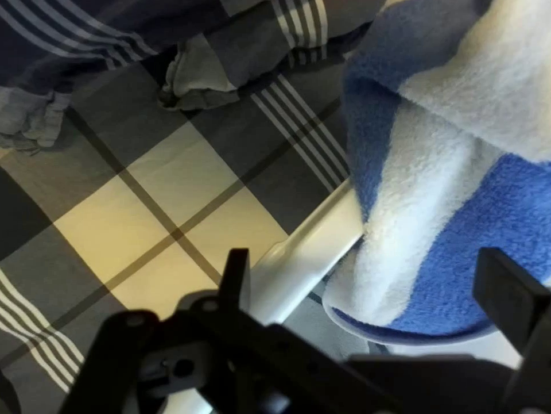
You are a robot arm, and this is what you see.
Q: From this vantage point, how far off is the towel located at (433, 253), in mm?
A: ~236 mm
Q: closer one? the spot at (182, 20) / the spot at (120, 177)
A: The spot at (182, 20)
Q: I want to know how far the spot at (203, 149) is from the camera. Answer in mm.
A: ~399 mm
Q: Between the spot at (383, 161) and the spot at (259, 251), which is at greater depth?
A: The spot at (259, 251)
